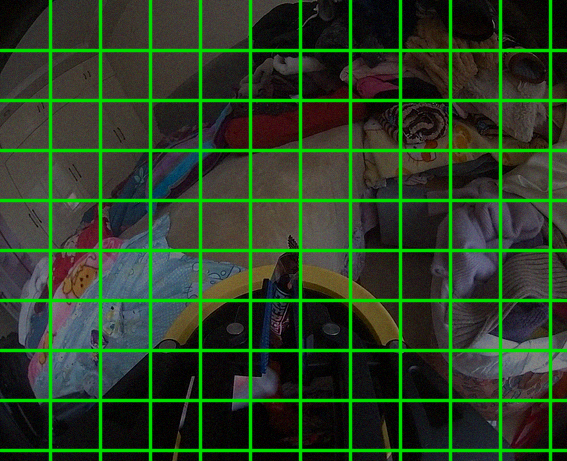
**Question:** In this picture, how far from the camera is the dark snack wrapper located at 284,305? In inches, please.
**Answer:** 4.5 inches

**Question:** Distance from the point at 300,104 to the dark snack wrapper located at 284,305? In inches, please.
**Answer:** 29.4 inches

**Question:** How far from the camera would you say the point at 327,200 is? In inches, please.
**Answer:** 19.6 inches

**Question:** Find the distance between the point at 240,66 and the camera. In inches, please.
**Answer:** 44.2 inches

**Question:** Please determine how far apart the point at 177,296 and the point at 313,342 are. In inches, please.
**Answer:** 12.0 inches

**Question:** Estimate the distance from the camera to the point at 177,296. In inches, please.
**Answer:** 12.3 inches

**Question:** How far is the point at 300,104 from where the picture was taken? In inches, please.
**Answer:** 26.5 inches

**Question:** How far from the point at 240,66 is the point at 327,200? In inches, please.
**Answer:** 50.0 inches

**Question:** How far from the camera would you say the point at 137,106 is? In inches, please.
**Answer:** 83.2 inches

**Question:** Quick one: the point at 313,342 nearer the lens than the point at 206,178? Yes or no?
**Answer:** yes

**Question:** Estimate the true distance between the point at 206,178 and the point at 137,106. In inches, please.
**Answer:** 104.2 inches

